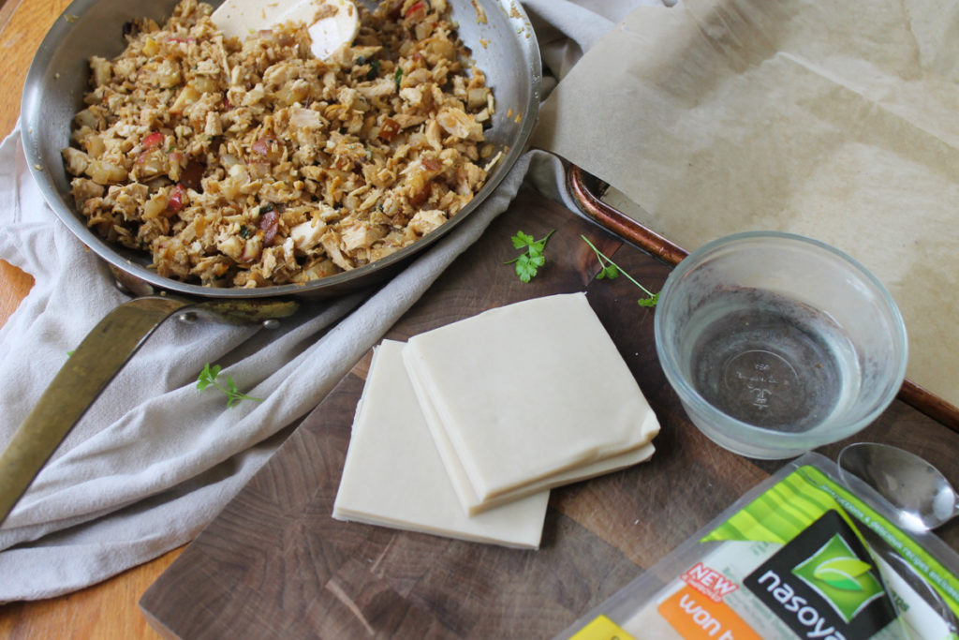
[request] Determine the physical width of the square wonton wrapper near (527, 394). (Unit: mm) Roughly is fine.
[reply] Something like 85 millimeters.
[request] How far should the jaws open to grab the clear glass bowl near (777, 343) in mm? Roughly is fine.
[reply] Looks like 95 millimeters.
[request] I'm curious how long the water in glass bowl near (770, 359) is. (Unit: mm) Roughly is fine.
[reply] About 69 millimeters, I think.
